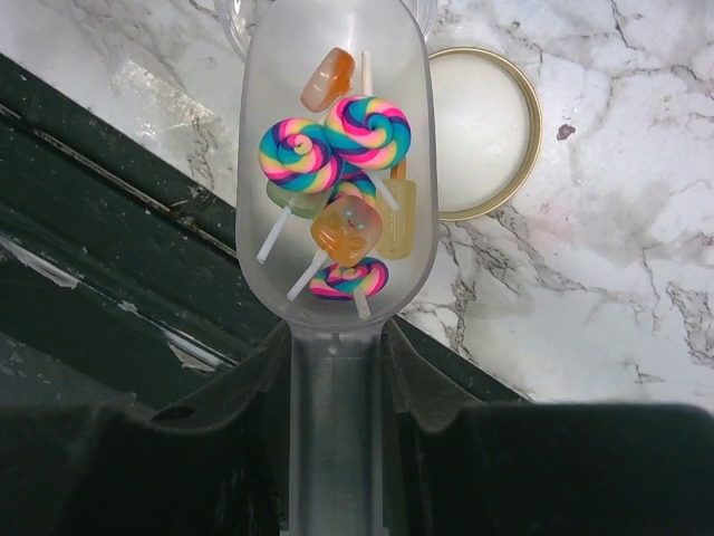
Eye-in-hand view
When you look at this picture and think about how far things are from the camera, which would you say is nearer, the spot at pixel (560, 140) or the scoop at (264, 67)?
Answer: the scoop at (264, 67)
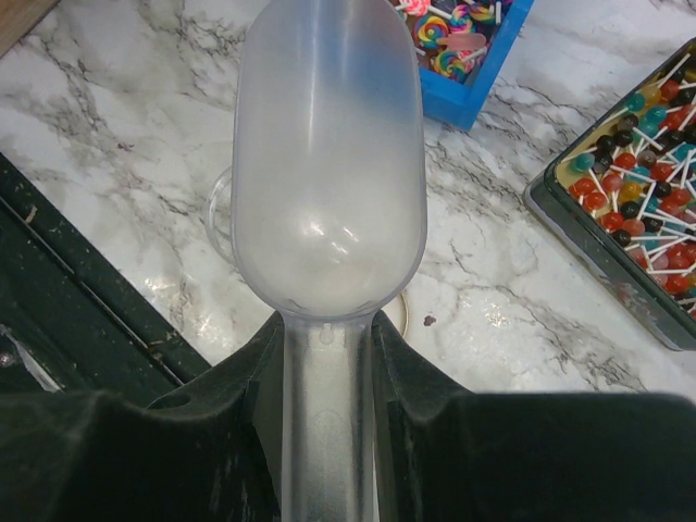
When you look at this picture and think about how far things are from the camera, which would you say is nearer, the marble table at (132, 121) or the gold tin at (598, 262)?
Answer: the gold tin
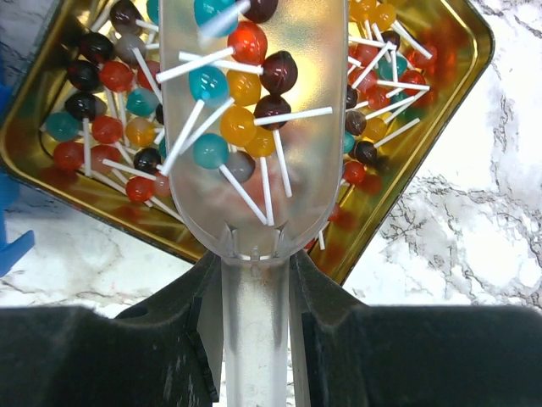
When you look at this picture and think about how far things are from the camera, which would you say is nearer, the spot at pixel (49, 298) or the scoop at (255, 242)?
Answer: the scoop at (255, 242)
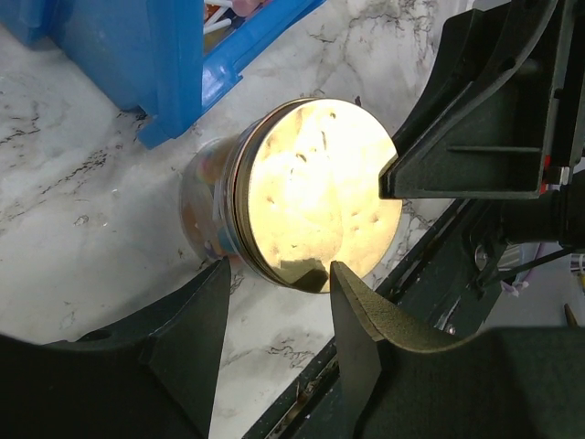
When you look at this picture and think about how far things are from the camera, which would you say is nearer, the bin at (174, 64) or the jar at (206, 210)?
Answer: the bin
